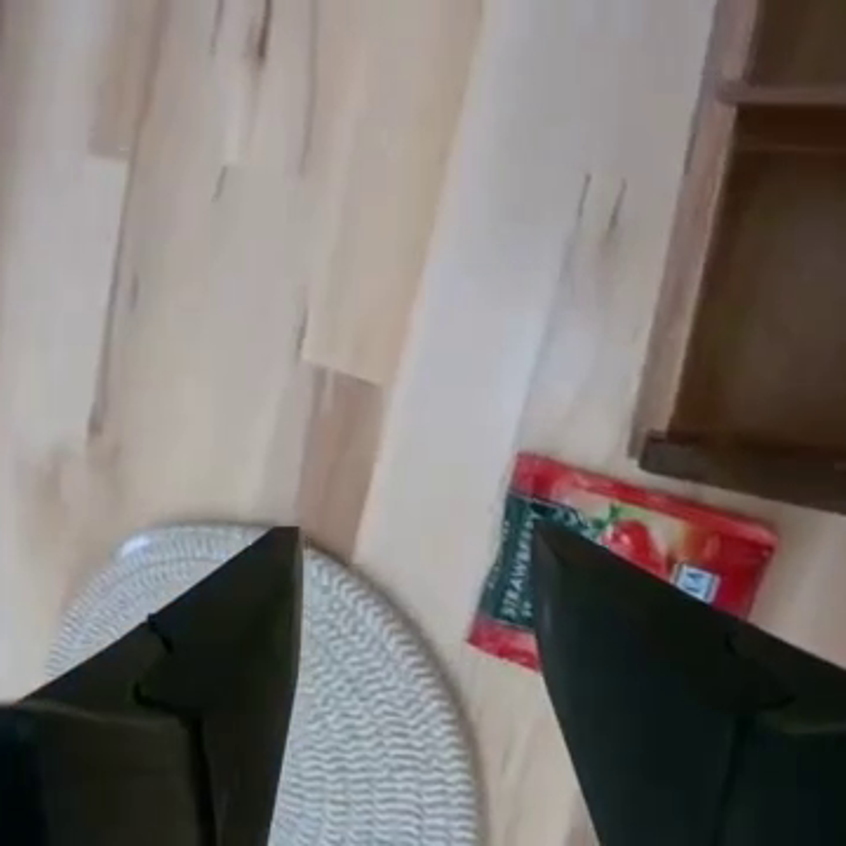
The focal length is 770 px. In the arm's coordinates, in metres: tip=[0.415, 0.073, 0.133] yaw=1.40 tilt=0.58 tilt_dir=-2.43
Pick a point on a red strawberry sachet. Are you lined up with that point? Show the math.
Red strawberry sachet: pixel (703, 548)
Where the gripper would land: (585, 495)
Offset right in the picture ~ 0.032 m
Offset up in the picture ~ -0.015 m
Picture right, in the arm's axes = (cos(yaw), sin(yaw)) = (cos(1.40), sin(1.40)) = (0.170, 0.985)
Picture up, in the arm's axes = (-sin(yaw), cos(yaw)) = (-0.985, 0.170)
Move = offset right * picture right + offset up * picture up = 0.032 * (0.170, 0.985) + (-0.015) * (-0.985, 0.170) = (0.020, 0.029) m
Target = tip + move = (0.415, 0.073) + (0.020, 0.029) = (0.435, 0.102) m
Length of the move = sqrt(0.020**2 + 0.029**2) = 0.035 m
Lined up (within 0.02 m)? 0.035 >= 0.02, so no
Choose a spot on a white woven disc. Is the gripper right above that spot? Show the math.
White woven disc: pixel (374, 786)
Where the gripper would land: (585, 495)
Offset right in the picture ~ -0.073 m
Offset up in the picture ~ -0.105 m
Picture right, in the arm's axes = (cos(yaw), sin(yaw)) = (cos(1.40), sin(1.40)) = (0.170, 0.985)
Picture up, in the arm's axes = (-sin(yaw), cos(yaw)) = (-0.985, 0.170)
Move = offset right * picture right + offset up * picture up = -0.073 * (0.170, 0.985) + (-0.105) * (-0.985, 0.170) = (0.091, -0.090) m
Target = tip + move = (0.415, 0.073) + (0.091, -0.090) = (0.506, -0.017) m
Length of the move = sqrt(0.091**2 + (-0.090)**2) = 0.128 m
Lined up (within 0.02 m)? 0.128 >= 0.02, so no
